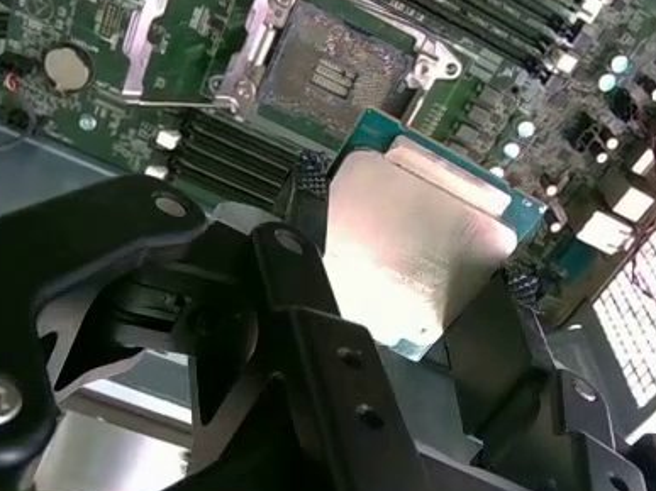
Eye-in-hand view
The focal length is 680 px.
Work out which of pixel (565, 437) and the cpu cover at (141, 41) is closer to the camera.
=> Pixel (565, 437)
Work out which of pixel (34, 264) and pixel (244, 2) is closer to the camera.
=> Pixel (34, 264)
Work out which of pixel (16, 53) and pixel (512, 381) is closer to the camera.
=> Pixel (512, 381)
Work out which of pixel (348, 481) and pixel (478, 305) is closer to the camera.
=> Pixel (348, 481)
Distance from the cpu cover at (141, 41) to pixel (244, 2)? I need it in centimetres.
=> 6.1 centimetres
